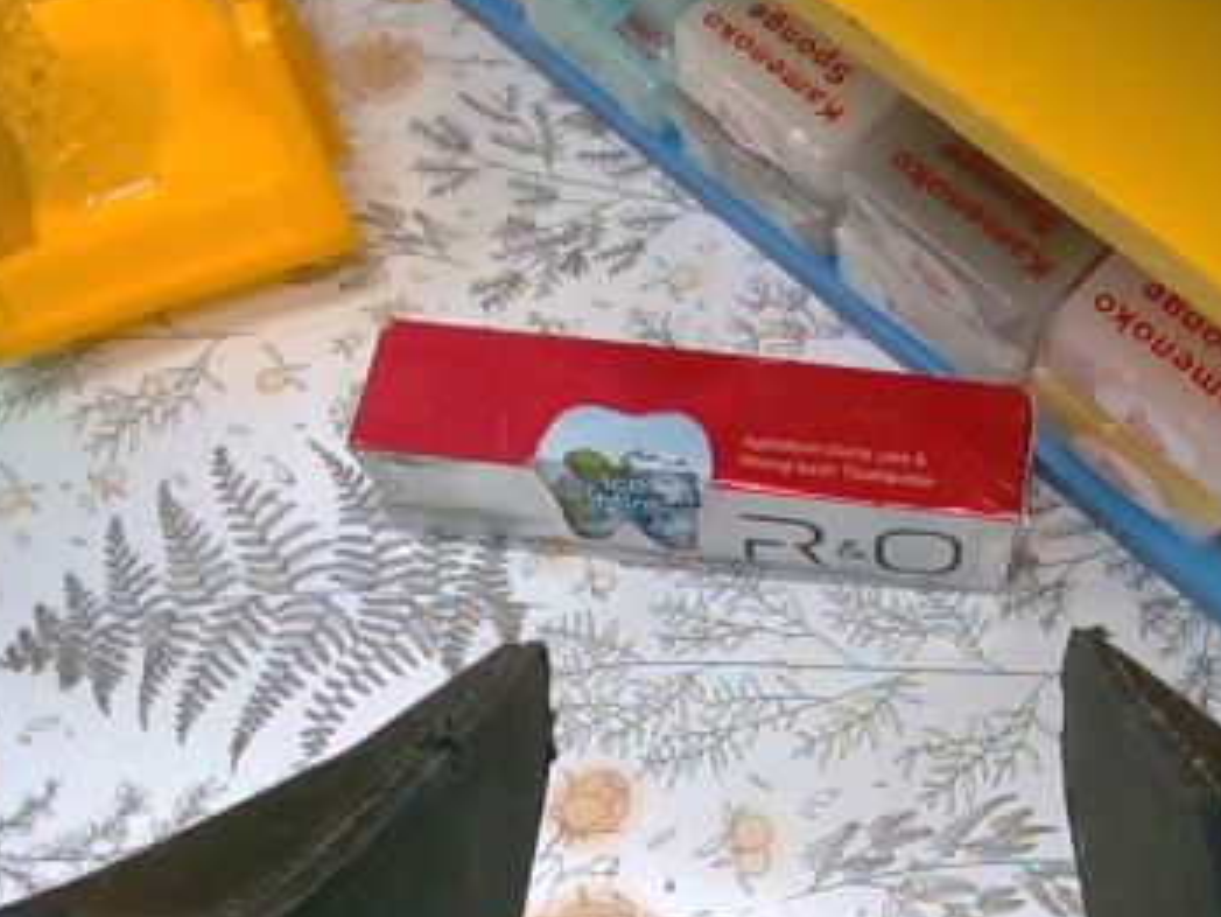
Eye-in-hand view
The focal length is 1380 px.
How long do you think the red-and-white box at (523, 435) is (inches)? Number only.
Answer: 7.2
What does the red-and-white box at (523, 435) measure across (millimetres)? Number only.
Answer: 58
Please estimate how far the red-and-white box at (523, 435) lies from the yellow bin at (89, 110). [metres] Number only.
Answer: 0.190
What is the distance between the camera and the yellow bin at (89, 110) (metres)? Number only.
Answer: 0.428
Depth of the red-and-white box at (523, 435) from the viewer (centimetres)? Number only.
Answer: 37.4
